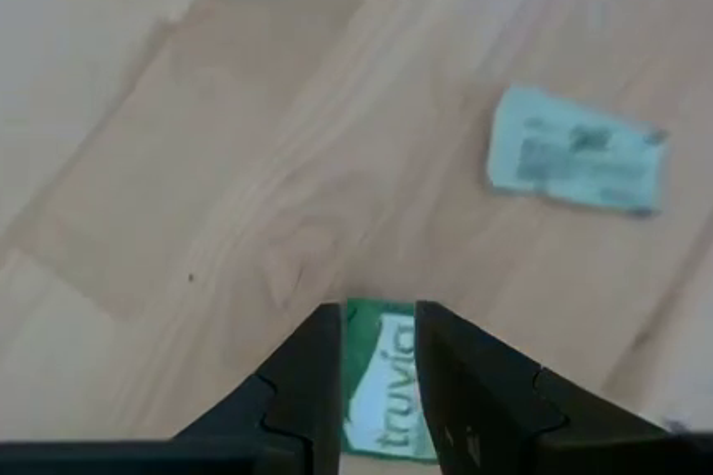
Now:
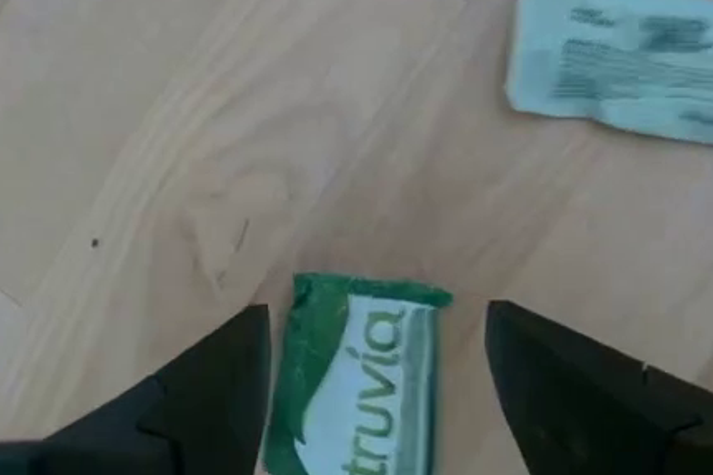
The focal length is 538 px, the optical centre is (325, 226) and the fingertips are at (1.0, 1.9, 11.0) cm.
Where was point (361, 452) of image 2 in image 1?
[391, 427]
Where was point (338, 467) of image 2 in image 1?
[373, 440]
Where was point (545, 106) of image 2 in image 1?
[511, 184]
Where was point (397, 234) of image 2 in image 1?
[413, 270]
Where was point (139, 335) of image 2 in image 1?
[223, 346]
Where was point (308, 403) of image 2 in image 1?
[353, 393]
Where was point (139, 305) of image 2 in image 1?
[224, 324]
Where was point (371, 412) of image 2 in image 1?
[398, 398]
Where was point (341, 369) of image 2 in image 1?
[376, 368]
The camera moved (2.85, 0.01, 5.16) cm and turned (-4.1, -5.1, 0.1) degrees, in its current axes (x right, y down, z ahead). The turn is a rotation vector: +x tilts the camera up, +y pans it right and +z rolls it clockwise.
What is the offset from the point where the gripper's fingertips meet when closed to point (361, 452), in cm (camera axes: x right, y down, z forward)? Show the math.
Same point in image 1: (391, 427)
Lens distortion: small
Without the rotation = (391, 427) rotated by (4.1, 5.1, -0.1) degrees = (438, 387)
Parallax in x = 438 - 361 = 77 px
Pixels from centre = 438 - 325 = 113 px
Depth = (focal length * move right - pixels from centre * move ahead) / parallax = (538 * 2.85 - 113 * 5.16) / 77 = (1533.3 - 583.08) / 77 = 950.22 / 77 = 12.3 cm
Right of the camera = (x - centre x) * depth / focal length = (361 - 325) * 12.3 / 538 = 0.8 cm
Down from the camera = (y - centre y) * depth / focal length = (452 - 226) * 12.3 / 538 = 5.2 cm
Offset = (right, down, depth) - fingertips = (0.8, 5.2, 12.3) - (1.0, 1.9, 11.0) = (-0.2, 3.3, 1.3) cm
Between the fingers? no
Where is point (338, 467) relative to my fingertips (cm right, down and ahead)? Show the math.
Same point in image 1: (373, 440)
Lens distortion: small
Without the rotation = (373, 440) rotated by (4.1, 5.1, -0.1) degrees = (420, 399)
Parallax in x = 420 - 338 = 82 px
Pixels from centre = 420 - 325 = 95 px
Depth = (focal length * move right - pixels from centre * move ahead) / parallax = (538 * 2.85 - 95 * 5.16) / 82 = (1533.3 - 490.2) / 82 = 1043.1 / 82 = 12.7 cm
Right of the camera = (x - centre x) * depth / focal length = (338 - 325) * 12.7 / 538 = 0.3 cm
Down from the camera = (y - centre y) * depth / focal length = (467 - 226) * 12.7 / 538 = 5.7 cm
Offset = (right, down, depth) - fingertips = (0.3, 5.7, 12.7) - (1.0, 1.9, 11.0) = (-0.7, 3.8, 1.7) cm
Between the fingers? no
